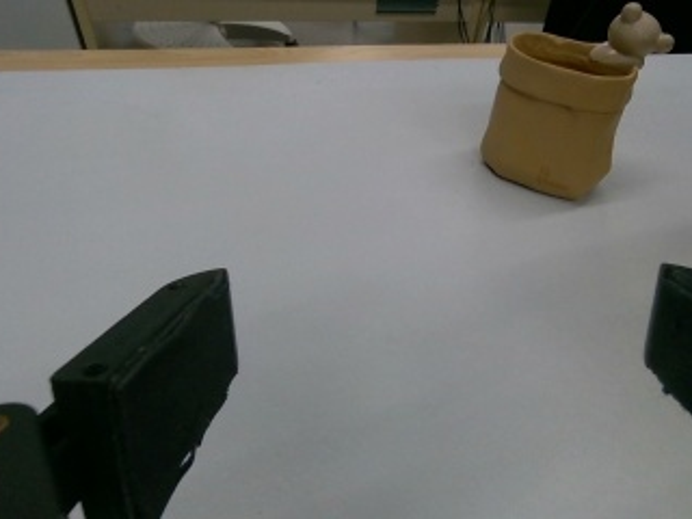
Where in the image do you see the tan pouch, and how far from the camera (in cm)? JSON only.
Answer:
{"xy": [554, 113], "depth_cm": 25.3}

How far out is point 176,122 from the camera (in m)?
0.320

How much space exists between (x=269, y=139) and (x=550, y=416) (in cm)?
23.4

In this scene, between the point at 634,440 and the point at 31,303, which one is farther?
the point at 31,303

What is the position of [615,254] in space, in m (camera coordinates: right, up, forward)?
(0.151, 0.003, 0.249)

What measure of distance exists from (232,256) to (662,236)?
0.810 feet

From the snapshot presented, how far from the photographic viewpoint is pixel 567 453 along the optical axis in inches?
6.48

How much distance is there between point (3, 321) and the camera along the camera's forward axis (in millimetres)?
196

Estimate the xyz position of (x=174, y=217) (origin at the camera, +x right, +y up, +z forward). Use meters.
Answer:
(-0.087, 0.022, 0.249)

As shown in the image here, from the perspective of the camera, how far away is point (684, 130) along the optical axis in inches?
14.86

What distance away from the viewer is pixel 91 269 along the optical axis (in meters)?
0.219

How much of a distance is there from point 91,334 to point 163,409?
14.4cm

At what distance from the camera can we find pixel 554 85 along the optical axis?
245 millimetres

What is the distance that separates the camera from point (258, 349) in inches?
7.56

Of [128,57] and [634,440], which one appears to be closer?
[634,440]

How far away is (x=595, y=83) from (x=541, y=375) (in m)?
0.158

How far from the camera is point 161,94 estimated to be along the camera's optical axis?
0.346 metres

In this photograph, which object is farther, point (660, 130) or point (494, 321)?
point (660, 130)
